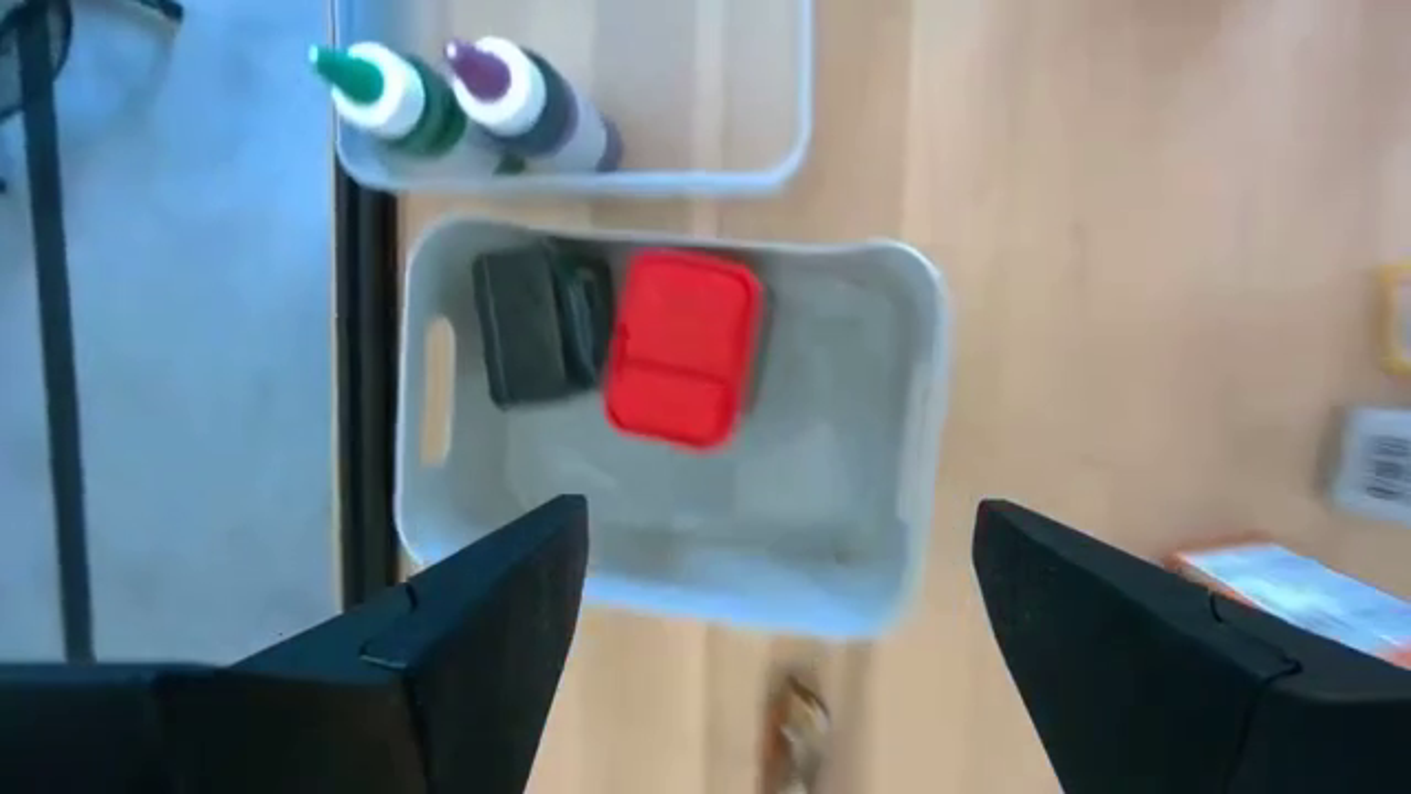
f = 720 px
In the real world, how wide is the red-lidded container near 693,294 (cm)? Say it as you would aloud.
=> Five centimetres.
